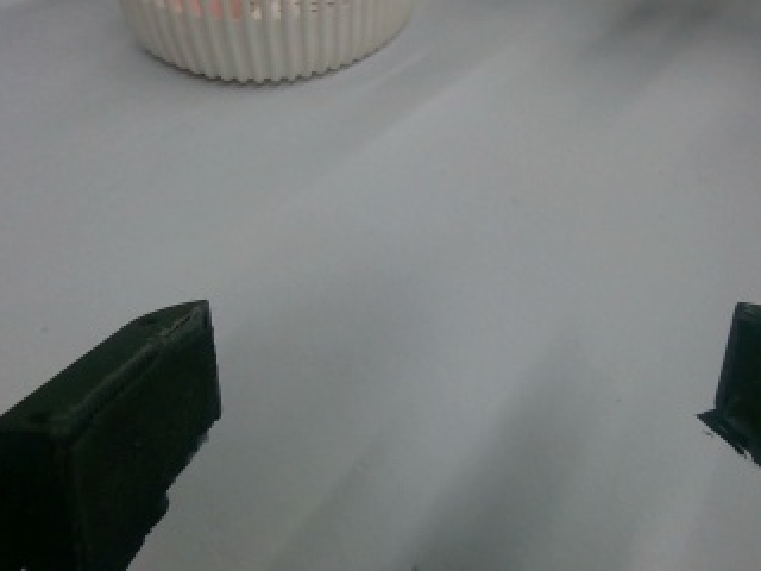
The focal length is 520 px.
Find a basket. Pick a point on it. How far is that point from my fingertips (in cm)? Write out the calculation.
Where the fingertips would meet: pixel (465, 320), depth: about 11.4 cm
Basket: pixel (236, 41), depth: about 21.5 cm
Forward = object depth - fingertip depth = 21.5 - 11.4 = 10.1 cm
Right of the fingertips: about -8.7 cm
Down from the fingertips: about -11.0 cm
Total distance = sqrt(forward^2 + right^2 + down^2) = sqrt(10.1^2 + (-8.7)^2 + (-11.0)^2) = 17.3 cm
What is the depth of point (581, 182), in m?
0.221
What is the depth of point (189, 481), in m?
0.134
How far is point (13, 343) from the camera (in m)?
0.153
